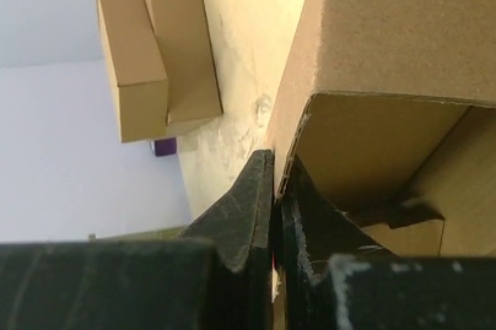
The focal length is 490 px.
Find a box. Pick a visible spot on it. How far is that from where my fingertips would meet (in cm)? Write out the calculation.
Where the fingertips would meet: pixel (277, 162), depth ≈ 14.9 cm
Box: pixel (154, 22), depth ≈ 54.2 cm
Forward = object depth - fingertip depth = 54.2 - 14.9 = 39.3 cm
Right of the fingertips ≈ -14.3 cm
Down from the fingertips ≈ -11.0 cm
Distance = sqrt(forward^2 + right^2 + down^2) = sqrt(39.3^2 + (-14.3)^2 + (-11.0)^2) = 43.2 cm
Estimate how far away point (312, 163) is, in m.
0.192
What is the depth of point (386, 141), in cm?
19.2
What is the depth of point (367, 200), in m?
0.236
